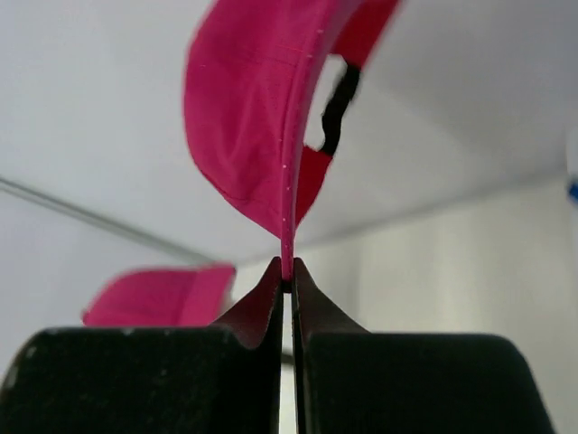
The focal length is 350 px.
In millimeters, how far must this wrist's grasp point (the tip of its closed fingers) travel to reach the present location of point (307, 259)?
725

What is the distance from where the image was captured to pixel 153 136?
24.13 inches

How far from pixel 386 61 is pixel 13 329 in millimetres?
909

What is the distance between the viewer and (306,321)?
8.0 centimetres

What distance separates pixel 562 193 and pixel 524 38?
236 mm

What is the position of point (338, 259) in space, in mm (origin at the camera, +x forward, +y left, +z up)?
(787, -100, -88)

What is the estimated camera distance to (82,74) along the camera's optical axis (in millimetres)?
507

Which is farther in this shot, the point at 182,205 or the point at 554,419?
the point at 182,205

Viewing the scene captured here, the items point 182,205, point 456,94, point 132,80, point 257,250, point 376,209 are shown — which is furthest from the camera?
point 257,250

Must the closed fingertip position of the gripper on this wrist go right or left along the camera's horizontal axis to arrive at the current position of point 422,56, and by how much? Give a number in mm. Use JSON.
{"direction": "right", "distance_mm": 150}

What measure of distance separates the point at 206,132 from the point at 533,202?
1.701 ft

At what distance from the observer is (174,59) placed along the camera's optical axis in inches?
18.07

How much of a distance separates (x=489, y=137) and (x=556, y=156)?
109 mm

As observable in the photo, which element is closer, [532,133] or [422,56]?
[422,56]

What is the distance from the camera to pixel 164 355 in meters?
0.033

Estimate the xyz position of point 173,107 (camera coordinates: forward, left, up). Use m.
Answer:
(0.540, 0.183, 0.172)

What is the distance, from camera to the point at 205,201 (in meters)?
0.797

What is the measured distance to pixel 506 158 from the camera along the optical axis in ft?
1.753

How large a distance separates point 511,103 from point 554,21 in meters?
0.108

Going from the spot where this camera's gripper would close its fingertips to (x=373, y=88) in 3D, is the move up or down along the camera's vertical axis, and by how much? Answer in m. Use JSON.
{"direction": "up", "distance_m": 0.186}

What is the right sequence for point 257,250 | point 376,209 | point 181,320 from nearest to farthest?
point 181,320, point 376,209, point 257,250

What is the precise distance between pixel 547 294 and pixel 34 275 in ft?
3.289

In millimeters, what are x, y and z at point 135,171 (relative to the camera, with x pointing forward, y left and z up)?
(724, 324, 99)

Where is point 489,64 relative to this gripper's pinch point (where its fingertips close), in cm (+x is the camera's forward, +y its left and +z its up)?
(25.3, -22.7, 19.5)

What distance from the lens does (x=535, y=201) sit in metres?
0.513

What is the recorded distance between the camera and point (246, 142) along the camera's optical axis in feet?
0.557

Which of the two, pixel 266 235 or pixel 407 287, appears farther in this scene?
pixel 266 235
